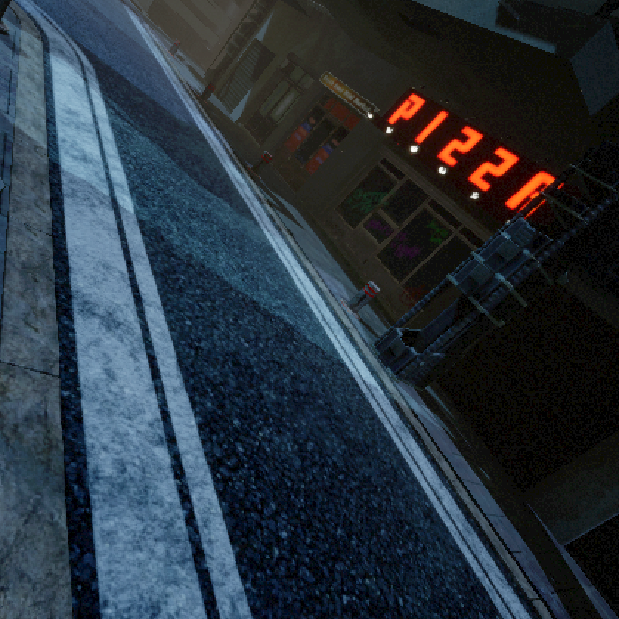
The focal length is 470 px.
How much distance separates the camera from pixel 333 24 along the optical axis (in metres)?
14.7

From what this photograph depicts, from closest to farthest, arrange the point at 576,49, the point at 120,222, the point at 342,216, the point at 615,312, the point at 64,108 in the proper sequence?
1. the point at 120,222
2. the point at 64,108
3. the point at 576,49
4. the point at 615,312
5. the point at 342,216

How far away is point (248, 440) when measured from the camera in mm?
2996

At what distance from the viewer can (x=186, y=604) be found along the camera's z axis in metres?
1.83

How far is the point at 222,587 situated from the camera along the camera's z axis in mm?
2019

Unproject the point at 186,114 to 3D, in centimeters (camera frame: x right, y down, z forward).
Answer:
(-280, -440, 1059)

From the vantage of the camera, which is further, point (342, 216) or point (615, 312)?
point (342, 216)

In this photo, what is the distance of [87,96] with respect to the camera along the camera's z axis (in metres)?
5.96

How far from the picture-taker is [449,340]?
675 centimetres

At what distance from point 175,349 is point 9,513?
65.3 inches

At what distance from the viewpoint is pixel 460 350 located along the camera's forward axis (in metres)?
6.99

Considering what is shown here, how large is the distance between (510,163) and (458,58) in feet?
6.62

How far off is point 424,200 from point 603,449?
5.97 m

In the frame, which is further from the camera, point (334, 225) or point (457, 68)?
point (334, 225)

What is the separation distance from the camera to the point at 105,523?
6.05ft

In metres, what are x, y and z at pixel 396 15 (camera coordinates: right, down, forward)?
(1.84, -6.38, 10.69)

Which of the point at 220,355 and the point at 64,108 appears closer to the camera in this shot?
the point at 220,355

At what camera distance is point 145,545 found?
1878mm

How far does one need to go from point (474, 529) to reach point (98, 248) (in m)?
4.46

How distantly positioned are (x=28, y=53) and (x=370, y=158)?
8.06 meters

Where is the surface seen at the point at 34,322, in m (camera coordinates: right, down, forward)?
(-1.41, 0.07, 2.29)

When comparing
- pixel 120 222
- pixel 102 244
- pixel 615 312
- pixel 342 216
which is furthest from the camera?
pixel 342 216

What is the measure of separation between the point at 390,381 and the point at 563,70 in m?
4.29
